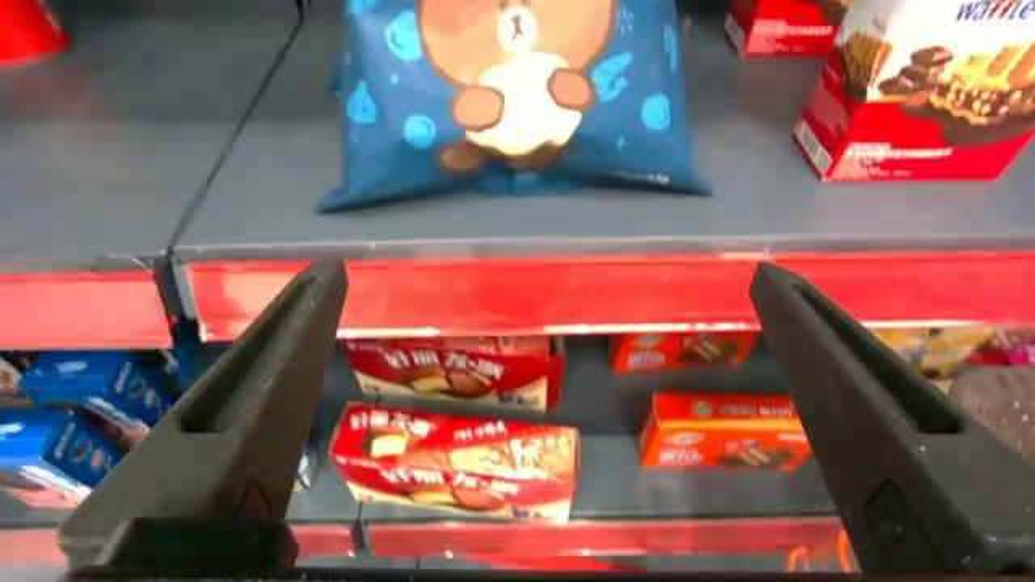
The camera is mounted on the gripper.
What's the physical length of the red-and-white cardboard wafer box at [476, 466]?
A) 0.607 meters
B) 0.238 meters
C) 0.380 meters
=> B
How far away does the red-and-white cardboard wafer box at [476, 466] sit from the point where this was shot?
A) 0.300 meters
B) 0.180 meters
C) 0.108 meters
D) 0.499 meters
=> D
Q: distance between the blue bear-printed plastic crisp bag at [511, 96] and the red-and-white cardboard wafer box at [476, 466]?
A) 0.369 meters
B) 0.721 meters
C) 1.409 meters
D) 2.756 meters
=> A
